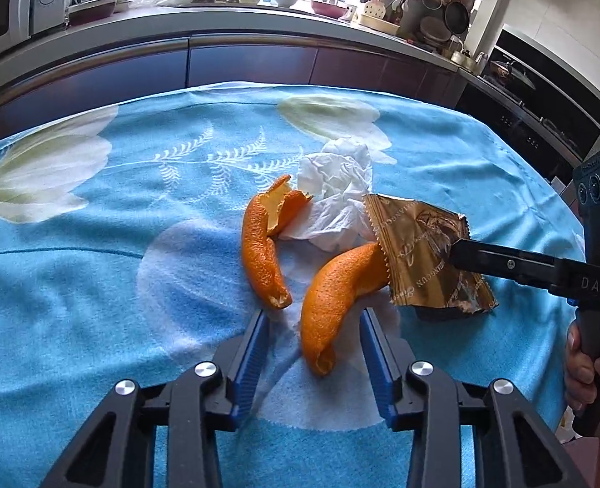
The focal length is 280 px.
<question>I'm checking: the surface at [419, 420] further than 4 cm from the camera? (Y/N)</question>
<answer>Y</answer>
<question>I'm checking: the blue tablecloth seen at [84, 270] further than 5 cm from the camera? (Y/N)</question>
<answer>Y</answer>
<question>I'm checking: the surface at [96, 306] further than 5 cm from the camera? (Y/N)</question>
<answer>Y</answer>
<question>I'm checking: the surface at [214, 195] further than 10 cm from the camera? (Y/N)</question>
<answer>Y</answer>
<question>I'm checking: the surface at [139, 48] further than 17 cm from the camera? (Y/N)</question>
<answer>Y</answer>
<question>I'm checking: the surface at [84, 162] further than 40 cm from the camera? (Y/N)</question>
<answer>N</answer>
